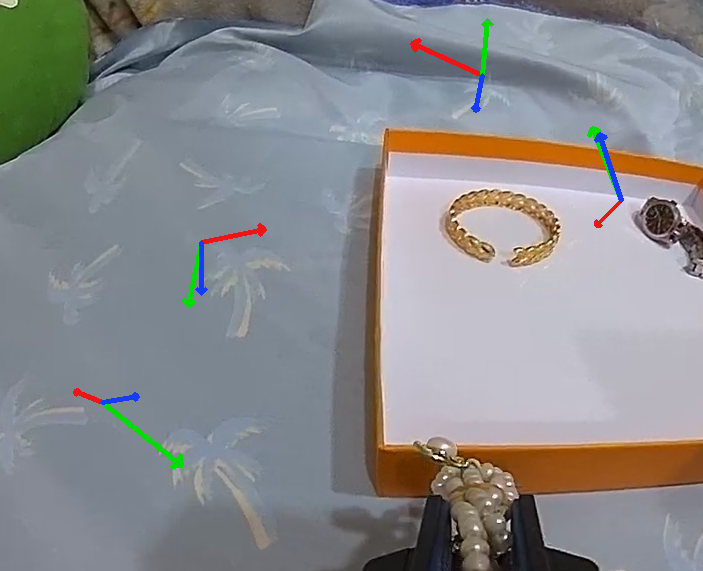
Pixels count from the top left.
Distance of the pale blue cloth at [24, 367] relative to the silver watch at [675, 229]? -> 0.338 metres
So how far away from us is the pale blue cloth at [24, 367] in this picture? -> 0.217 metres
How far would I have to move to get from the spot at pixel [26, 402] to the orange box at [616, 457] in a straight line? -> 0.228 metres
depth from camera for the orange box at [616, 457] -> 0.156 metres
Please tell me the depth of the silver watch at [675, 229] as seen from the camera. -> 0.274 metres
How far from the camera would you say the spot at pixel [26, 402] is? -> 0.203 metres
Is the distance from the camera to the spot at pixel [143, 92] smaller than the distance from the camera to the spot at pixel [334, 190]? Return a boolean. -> false
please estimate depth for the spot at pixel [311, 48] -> 0.402 metres
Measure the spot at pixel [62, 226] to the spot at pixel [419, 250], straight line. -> 0.202 metres
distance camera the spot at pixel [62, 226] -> 0.290 metres
